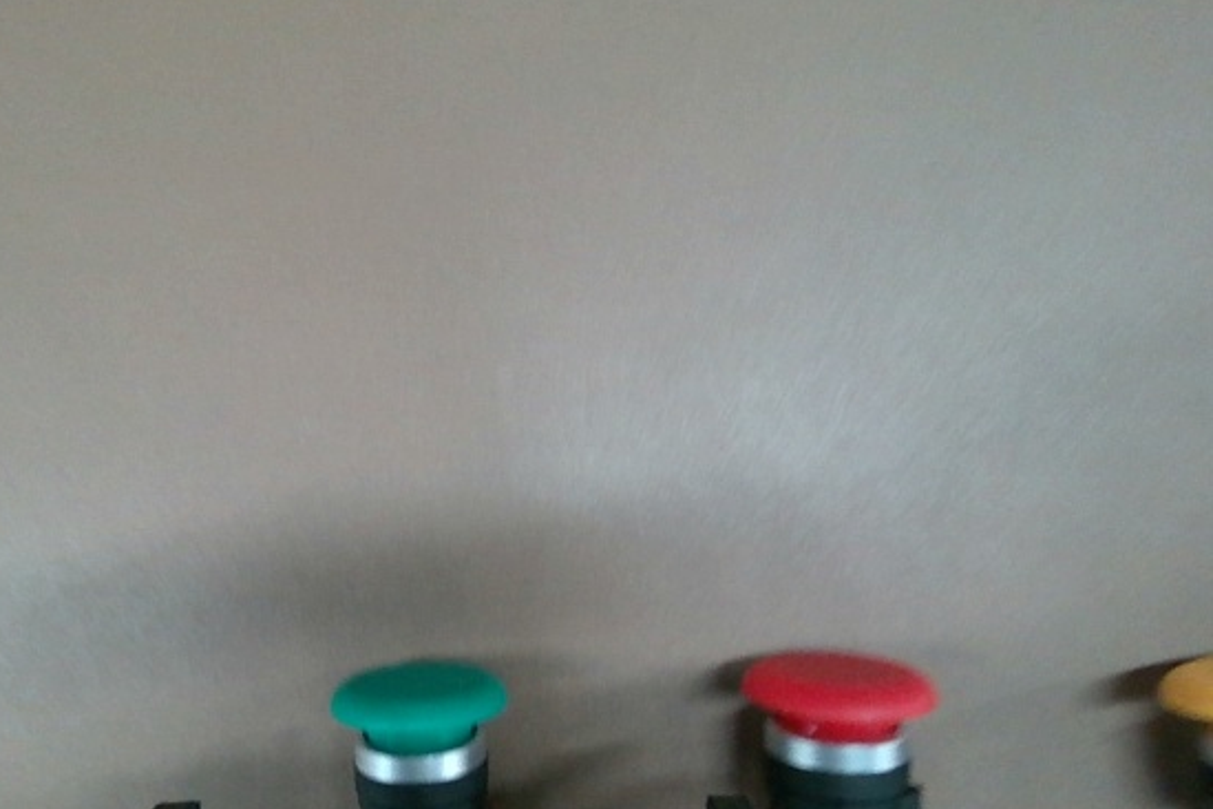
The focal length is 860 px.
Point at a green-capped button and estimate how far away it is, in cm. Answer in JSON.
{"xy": [414, 708], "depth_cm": 18.0}
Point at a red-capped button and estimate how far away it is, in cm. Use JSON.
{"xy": [831, 697], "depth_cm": 17.2}
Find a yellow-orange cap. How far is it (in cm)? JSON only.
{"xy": [1180, 681], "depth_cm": 17.9}
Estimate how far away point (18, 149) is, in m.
0.216
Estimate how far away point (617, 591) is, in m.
0.202
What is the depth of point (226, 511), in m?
0.211
